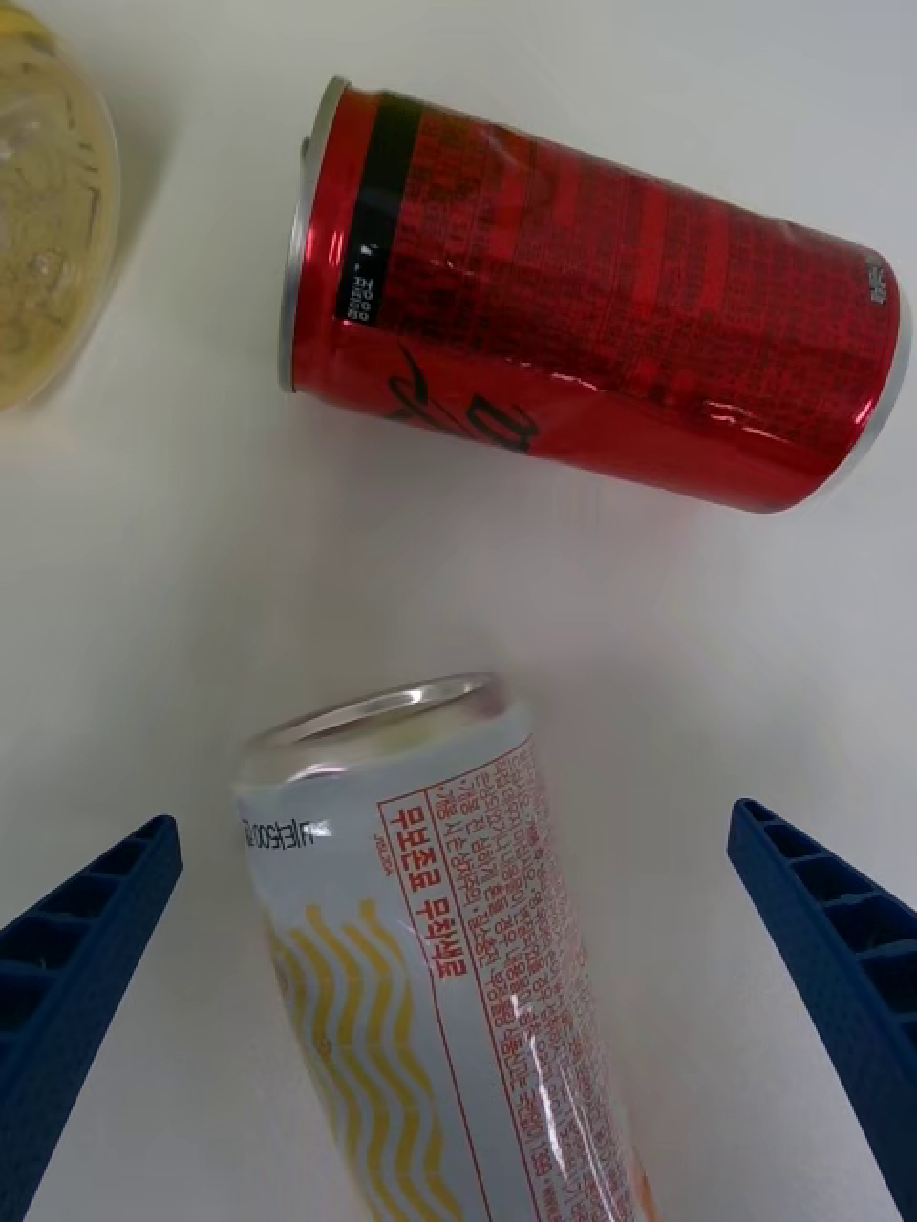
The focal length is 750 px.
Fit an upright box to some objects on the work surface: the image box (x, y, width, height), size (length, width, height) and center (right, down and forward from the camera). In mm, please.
- red soda can: [279, 80, 630, 432], [102, 45, 52], [21, -50, 143] mm

